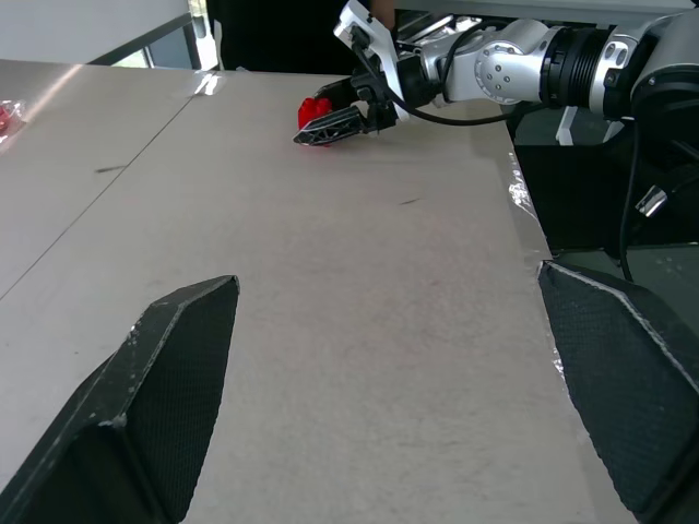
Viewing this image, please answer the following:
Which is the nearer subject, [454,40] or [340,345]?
[340,345]

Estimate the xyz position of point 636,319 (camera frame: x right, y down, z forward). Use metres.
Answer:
(0.045, 0.009, 0.068)

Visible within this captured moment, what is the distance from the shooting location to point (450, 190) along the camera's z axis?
1.266ft

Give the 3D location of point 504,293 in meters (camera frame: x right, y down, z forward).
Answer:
(0.105, 0.020, 0.294)

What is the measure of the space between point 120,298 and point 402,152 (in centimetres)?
28.7

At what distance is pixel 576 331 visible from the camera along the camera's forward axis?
8.6cm

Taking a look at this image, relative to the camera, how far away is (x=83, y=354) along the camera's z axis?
26.0 centimetres

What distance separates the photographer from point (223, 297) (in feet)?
0.305

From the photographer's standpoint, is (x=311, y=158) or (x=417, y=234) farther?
(x=311, y=158)

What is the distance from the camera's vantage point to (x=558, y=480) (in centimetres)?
20.4

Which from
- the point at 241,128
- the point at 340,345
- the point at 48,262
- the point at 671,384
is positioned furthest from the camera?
the point at 241,128

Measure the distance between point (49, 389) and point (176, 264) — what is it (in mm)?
112

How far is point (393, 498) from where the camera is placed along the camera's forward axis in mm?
200

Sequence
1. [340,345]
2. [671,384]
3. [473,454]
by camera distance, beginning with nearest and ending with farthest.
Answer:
[671,384], [473,454], [340,345]

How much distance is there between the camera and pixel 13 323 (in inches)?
10.89

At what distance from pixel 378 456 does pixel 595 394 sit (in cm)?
15.7

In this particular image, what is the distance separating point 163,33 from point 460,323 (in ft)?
3.721

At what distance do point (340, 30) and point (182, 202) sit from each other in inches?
8.10

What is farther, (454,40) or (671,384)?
(454,40)

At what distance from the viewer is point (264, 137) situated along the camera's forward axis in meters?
0.460

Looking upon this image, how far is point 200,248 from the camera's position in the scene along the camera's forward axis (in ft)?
1.087

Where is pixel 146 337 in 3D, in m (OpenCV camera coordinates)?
(-0.032, 0.012, 0.068)

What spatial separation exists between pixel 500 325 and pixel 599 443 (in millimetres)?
202
